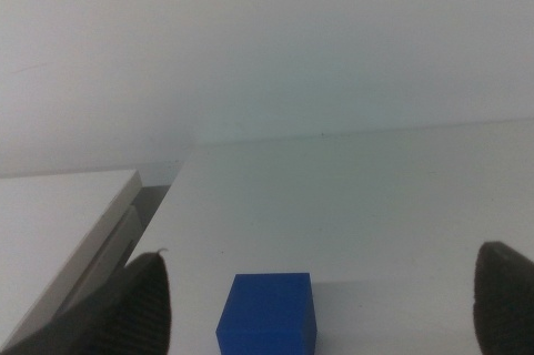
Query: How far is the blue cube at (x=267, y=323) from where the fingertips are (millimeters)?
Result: 190 mm.
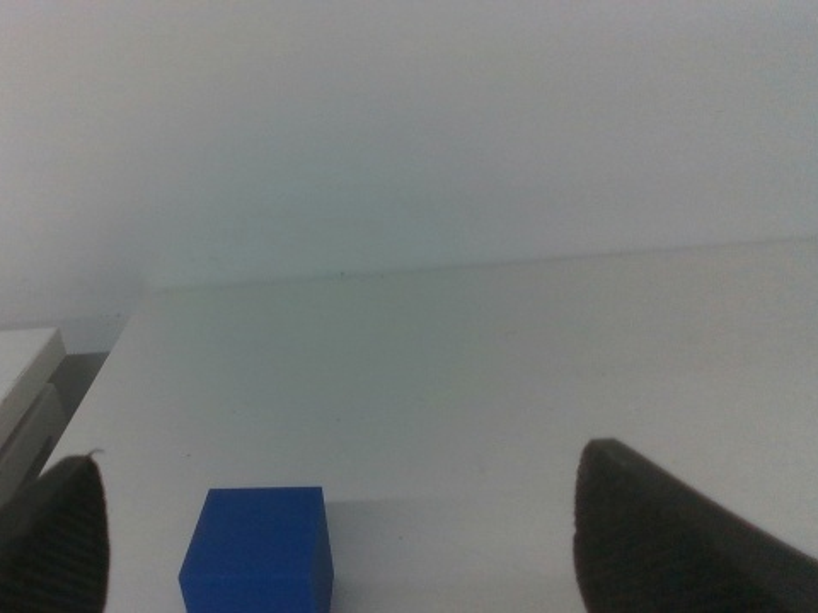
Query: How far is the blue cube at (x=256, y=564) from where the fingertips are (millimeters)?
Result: 190 mm.
